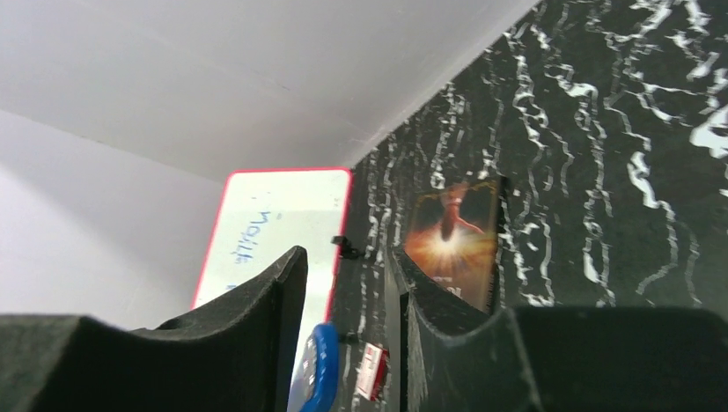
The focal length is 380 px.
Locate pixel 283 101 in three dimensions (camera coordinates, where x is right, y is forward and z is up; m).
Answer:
(-0.156, 0.745, 0.203)

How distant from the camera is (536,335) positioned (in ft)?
0.107

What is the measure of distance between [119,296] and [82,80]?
1.447 ft

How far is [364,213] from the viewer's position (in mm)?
727

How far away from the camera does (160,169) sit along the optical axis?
0.945 metres

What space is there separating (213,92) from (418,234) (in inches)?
19.61

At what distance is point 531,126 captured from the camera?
43.3 centimetres

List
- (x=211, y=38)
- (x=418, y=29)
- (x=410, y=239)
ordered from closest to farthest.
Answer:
(x=410, y=239) → (x=418, y=29) → (x=211, y=38)

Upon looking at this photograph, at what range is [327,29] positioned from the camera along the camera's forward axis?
59.5 centimetres

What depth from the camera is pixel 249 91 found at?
2.388 ft

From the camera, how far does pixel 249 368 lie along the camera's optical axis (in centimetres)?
7.6

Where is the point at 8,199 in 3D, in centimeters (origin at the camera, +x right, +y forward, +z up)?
(-72.0, 76.4, 1.3)

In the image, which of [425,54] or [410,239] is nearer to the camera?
[410,239]

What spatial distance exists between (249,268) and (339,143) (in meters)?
0.327

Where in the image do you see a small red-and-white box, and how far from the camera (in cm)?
(372, 371), 52.3 cm

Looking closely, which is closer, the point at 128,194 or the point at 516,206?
the point at 516,206

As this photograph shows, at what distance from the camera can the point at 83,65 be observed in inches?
27.64

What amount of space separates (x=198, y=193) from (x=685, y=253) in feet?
3.158
